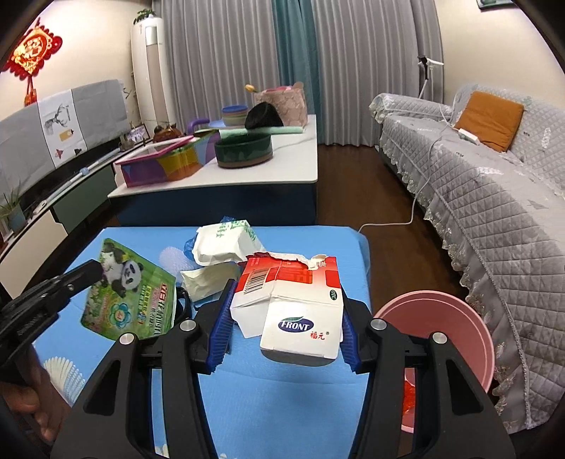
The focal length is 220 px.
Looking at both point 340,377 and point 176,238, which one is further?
point 176,238

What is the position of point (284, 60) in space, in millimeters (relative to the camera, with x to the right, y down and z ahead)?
(21, -1631, 1600)

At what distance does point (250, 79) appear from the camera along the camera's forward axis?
5.785 ft

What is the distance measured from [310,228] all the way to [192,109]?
231.1 centimetres

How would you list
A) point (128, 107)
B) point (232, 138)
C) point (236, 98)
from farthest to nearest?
point (236, 98), point (128, 107), point (232, 138)

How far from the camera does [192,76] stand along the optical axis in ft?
5.735

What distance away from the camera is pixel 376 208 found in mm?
1067

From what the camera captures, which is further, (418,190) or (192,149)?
(418,190)

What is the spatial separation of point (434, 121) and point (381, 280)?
1402 mm

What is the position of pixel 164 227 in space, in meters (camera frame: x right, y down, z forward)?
(-0.303, -0.011, 0.498)

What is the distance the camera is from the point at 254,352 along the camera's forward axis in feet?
0.792

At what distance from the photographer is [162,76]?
145.1 cm

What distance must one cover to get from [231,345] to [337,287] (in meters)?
0.211

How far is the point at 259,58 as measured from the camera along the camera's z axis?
5.318ft

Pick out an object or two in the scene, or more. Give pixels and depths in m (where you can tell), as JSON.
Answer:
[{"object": "white-topped table", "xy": [283, 170], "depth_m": 0.447}, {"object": "pink bin", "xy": [431, 293], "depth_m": 0.307}, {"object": "green panda snack bag", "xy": [131, 290], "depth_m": 0.170}, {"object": "white wipes pack", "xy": [222, 240], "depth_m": 0.303}, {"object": "grey sofa", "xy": [494, 198]}, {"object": "crumpled pale pack", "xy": [208, 279], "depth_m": 0.304}]

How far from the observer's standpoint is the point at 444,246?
0.657 metres

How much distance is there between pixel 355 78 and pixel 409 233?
1659 mm

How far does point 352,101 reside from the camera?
5.836 feet
